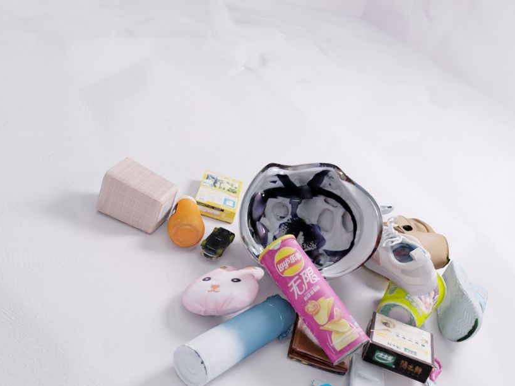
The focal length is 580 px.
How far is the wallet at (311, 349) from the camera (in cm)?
96.2
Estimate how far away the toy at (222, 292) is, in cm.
95.4
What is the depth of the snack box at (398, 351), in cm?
96.4
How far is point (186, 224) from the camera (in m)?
1.05
